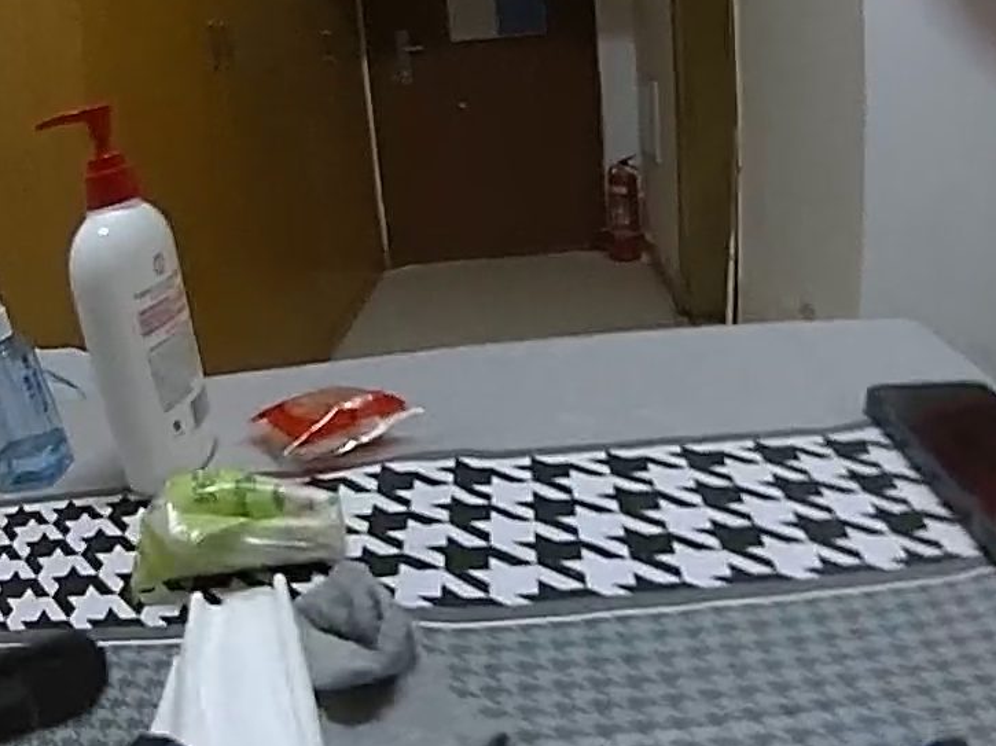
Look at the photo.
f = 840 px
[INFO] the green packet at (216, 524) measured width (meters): 0.041
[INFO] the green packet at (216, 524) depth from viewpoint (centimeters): 31.2
